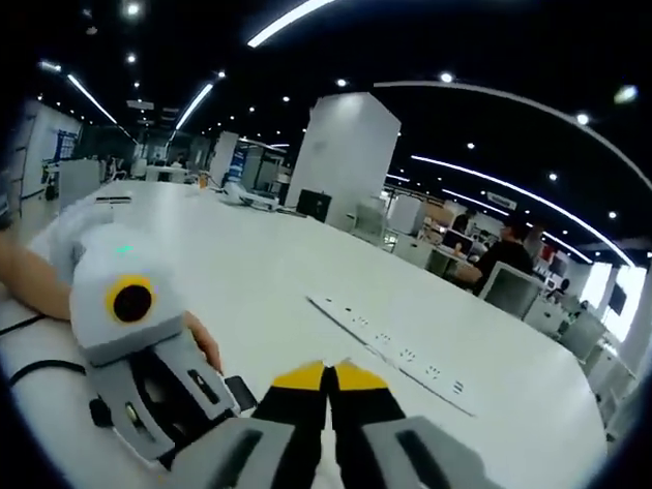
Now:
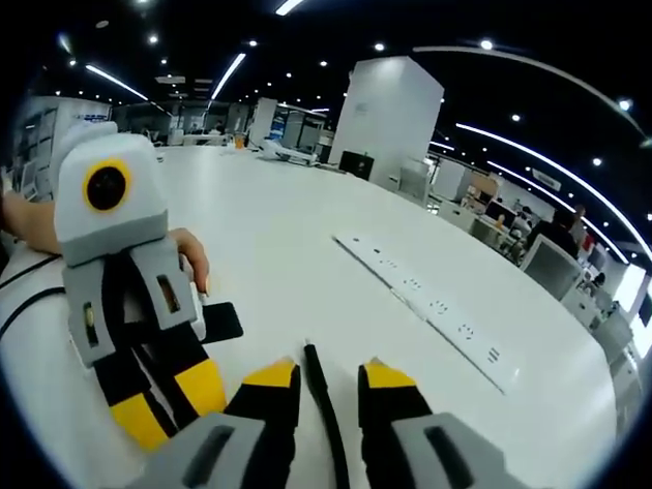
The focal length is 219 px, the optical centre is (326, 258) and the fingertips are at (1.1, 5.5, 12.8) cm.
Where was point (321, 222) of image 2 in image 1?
[294, 282]
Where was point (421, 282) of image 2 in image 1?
[391, 334]
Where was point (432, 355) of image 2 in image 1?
[407, 396]
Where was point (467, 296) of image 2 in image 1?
[431, 339]
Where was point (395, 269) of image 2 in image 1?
[367, 325]
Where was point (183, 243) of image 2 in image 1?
[193, 330]
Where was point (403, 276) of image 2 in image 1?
[374, 332]
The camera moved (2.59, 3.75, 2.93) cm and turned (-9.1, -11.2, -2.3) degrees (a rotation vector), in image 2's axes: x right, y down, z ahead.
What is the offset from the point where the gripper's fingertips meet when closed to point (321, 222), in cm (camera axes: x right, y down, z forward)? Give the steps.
Same point in image 1: (294, 282)
Lens distortion: small
Corrected for the turn = (294, 282) rotated by (9.1, 11.2, 2.3) degrees = (337, 247)
Disparity in y = 247 - 222 = 25 px
Pixels from centre = 247 - 258 = -11 px
Depth = (focal length * move down - pixels from centre * move ahead) / disparity = (219 * 3.75 - (-11) * 2.93) / 25 = (821.25 - (-32.23)) / 25 = 853.48 / 25 = 34.1 cm
Right of the camera = (x - centre x) * depth / focal length = (321 - 326) * 34.1 / 219 = -0.8 cm
Down from the camera = (y - centre y) * depth / focal length = (222 - 258) * 34.1 / 219 = -5.6 cm
Offset = (right, down, depth) - fingertips = (-0.8, -5.6, 34.1) - (1.1, 5.5, 12.8) = (-1.9, -11.1, 21.3) cm
Between the fingers? no
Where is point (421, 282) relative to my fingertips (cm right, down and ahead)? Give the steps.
Same point in image 1: (391, 334)
Lens distortion: too large to triangulate
Depth by eye: about 25.4 cm
Right of the camera: about 11.9 cm
Down from the camera: about 3.0 cm
Offset = (right, down, depth) - fingertips = (11.9, 3.0, 25.4) - (1.1, 5.5, 12.8) = (10.8, -2.5, 12.6) cm
Between the fingers? no
